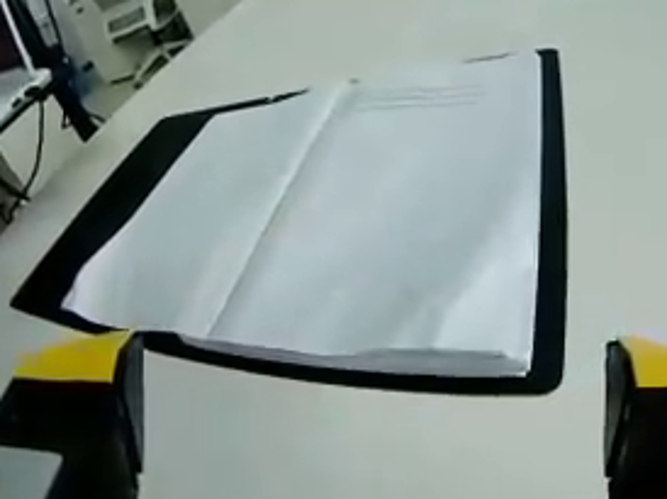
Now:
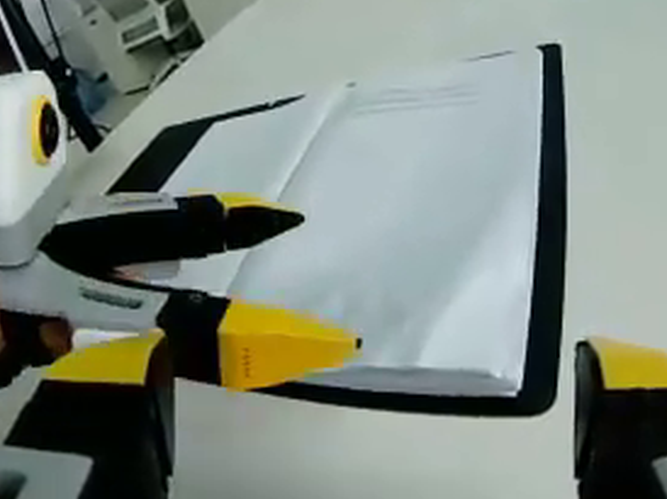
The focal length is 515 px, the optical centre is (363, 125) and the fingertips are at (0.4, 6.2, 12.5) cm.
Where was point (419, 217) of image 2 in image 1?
[428, 210]
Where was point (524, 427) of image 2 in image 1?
[534, 405]
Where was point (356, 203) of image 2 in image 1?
[365, 195]
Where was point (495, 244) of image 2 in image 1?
[503, 237]
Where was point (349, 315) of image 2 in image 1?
[362, 301]
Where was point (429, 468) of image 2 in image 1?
[445, 444]
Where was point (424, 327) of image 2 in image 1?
[439, 312]
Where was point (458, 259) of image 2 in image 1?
[469, 249]
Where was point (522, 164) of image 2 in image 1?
[525, 162]
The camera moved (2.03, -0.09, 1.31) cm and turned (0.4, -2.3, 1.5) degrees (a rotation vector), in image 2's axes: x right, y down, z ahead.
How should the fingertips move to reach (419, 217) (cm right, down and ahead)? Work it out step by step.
Same point in image 1: (428, 210)
Lens distortion: small
With the camera's turn undone = (428, 210) rotated by (-0.4, 2.3, -1.5) degrees = (451, 212)
Shift in x = 451 - 419 = 32 px
Pixels from centre = 451 - 363 = 88 px
Depth = (focal length * move right - pixels from centre * move ahead) / shift = (515 * 2.03 - 88 * 1.31) / 32 = (1045.45 - 115.28) / 32 = 930.17 / 32 = 29.1 cm
Right of the camera = (x - centre x) * depth / focal length = (419 - 363) * 29.1 / 515 = 3.2 cm
Down from the camera = (y - centre y) * depth / focal length = (217 - 125) * 29.1 / 515 = 5.2 cm
Offset = (right, down, depth) - fingertips = (3.2, 5.2, 29.1) - (0.4, 6.2, 12.5) = (2.8, -1.0, 16.6) cm
If I closed now, would that point be between the fingertips? no
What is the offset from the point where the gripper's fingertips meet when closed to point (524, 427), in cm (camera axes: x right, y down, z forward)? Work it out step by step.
Same point in image 1: (534, 405)
Lens distortion: too large to triangulate
Estimated depth ≈ 17.6 cm
Right of the camera ≈ 6.6 cm
Down from the camera ≈ 12.3 cm
Offset = (right, down, depth) - fingertips = (6.6, 12.3, 17.6) - (0.4, 6.2, 12.5) = (6.2, 6.1, 5.1) cm
If I closed now, would that point be between the fingertips? no
